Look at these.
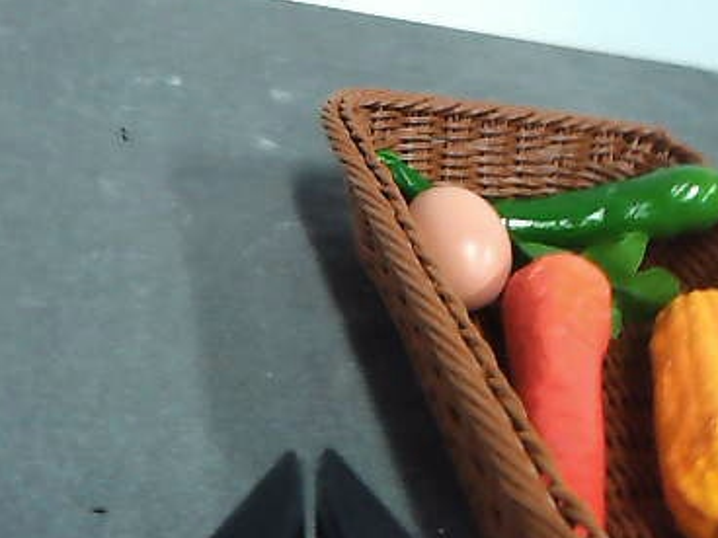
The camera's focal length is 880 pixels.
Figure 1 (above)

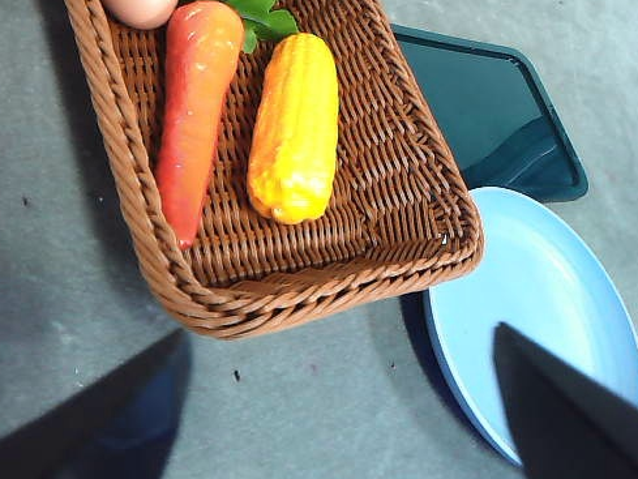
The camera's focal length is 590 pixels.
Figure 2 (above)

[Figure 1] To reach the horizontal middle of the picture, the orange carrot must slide left.
